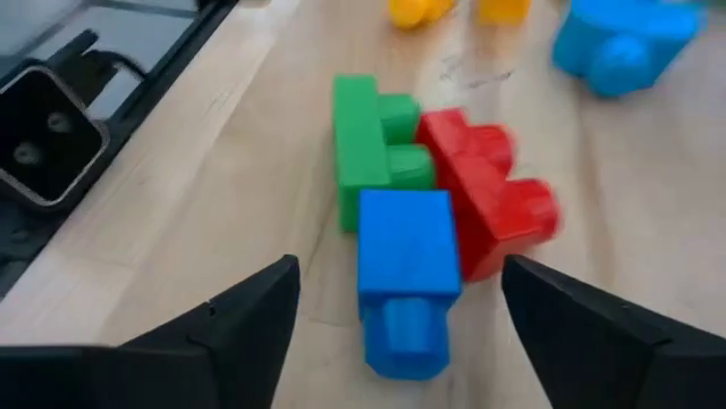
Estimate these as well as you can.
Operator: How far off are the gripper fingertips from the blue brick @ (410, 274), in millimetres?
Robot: 4 millimetres.
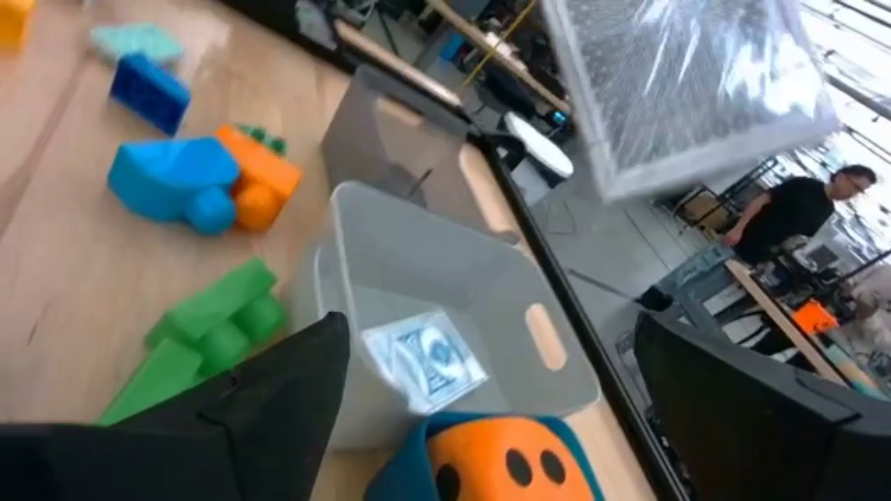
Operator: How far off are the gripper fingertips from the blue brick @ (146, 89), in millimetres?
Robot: 314 millimetres.
